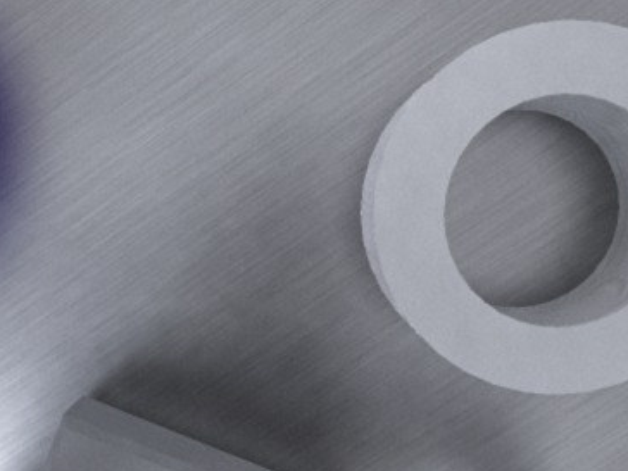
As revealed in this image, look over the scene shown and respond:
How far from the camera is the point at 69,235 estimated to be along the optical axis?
12.1cm

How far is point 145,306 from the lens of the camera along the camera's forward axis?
12.2cm

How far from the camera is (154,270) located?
0.12 meters

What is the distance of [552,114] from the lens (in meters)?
0.12

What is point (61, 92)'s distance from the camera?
120 millimetres

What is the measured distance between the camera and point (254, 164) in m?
0.12

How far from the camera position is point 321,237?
0.403ft

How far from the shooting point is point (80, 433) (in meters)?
0.11

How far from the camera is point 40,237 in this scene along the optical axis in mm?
121
